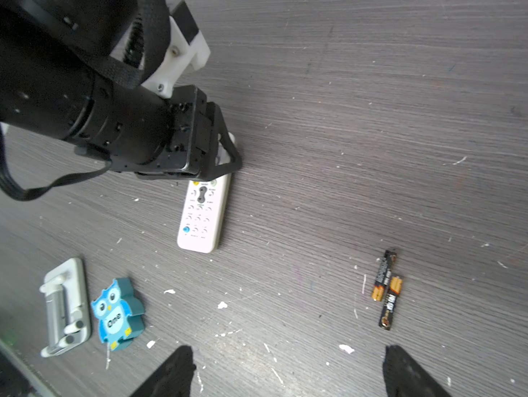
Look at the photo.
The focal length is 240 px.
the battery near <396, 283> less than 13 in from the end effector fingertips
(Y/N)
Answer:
Y
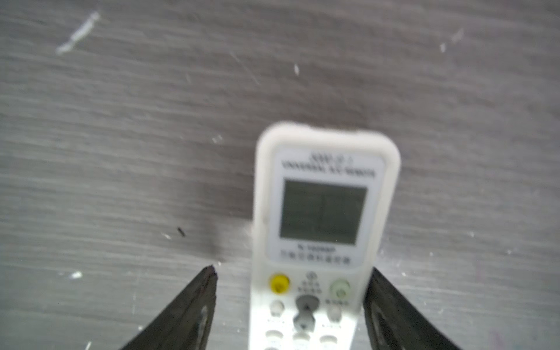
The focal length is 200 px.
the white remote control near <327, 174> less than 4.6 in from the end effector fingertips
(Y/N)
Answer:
Y
